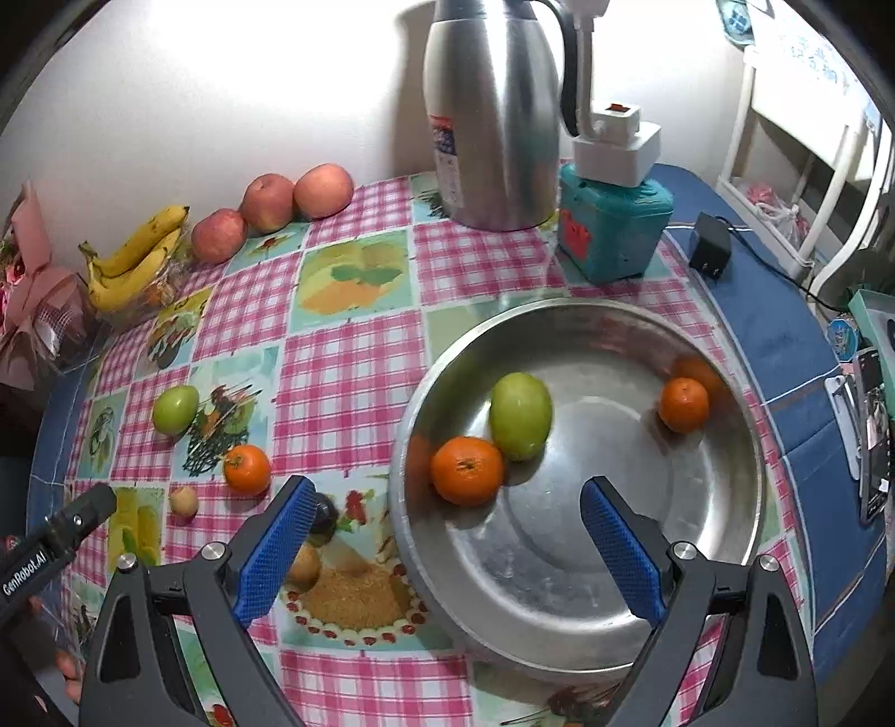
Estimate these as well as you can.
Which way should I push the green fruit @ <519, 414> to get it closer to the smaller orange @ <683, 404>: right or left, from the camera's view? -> Right
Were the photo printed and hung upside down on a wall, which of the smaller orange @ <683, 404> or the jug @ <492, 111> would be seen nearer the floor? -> The jug
